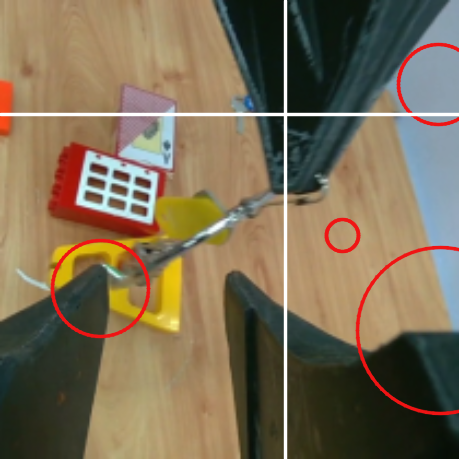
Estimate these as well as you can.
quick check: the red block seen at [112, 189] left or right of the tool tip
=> left
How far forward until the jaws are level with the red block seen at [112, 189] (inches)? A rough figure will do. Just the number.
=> 7
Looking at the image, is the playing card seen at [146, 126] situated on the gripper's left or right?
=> left
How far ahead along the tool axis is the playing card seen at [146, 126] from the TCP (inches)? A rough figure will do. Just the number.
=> 11
